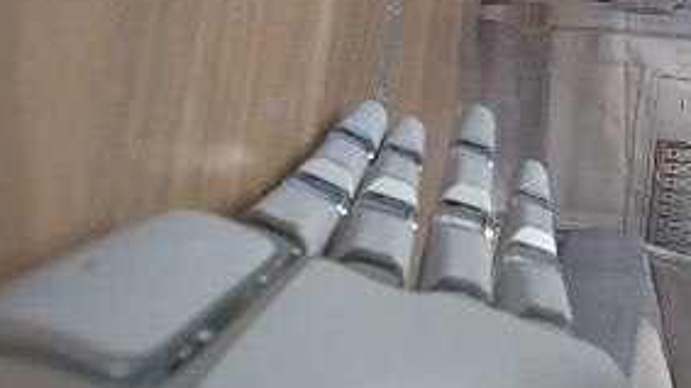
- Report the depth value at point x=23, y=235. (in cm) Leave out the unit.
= 9.1
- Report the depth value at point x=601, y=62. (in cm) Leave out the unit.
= 45.6
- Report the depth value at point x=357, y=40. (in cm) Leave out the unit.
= 21.2
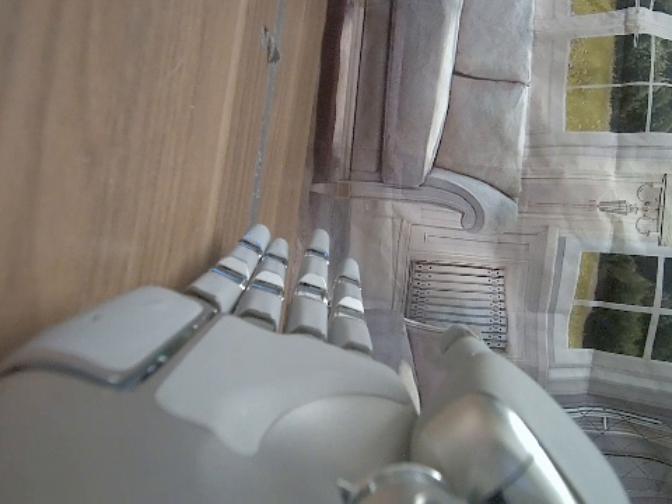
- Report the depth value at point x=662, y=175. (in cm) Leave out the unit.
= 50.1
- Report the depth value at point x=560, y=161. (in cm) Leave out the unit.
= 52.8
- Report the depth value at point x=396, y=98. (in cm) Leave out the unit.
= 52.3
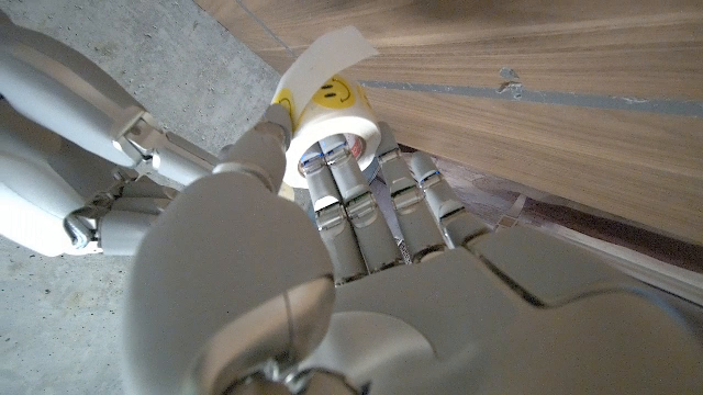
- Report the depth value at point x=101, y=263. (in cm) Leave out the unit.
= 62.3
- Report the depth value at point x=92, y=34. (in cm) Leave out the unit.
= 48.6
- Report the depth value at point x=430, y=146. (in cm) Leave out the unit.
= 55.3
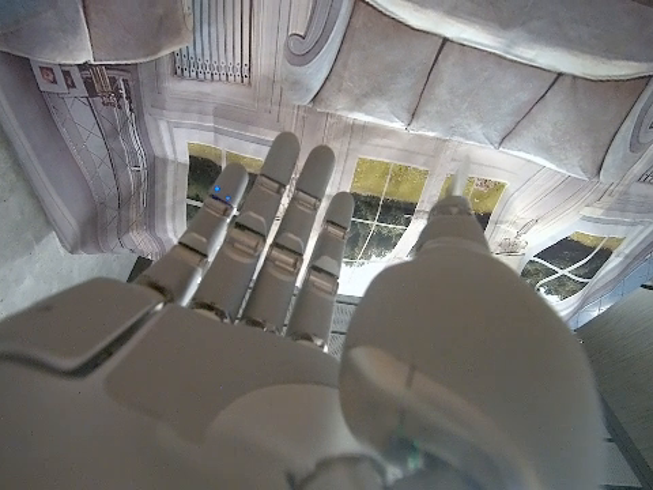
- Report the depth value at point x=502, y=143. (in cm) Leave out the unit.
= 63.2
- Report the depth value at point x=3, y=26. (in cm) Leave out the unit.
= 44.1
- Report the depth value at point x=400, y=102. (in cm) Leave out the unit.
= 58.0
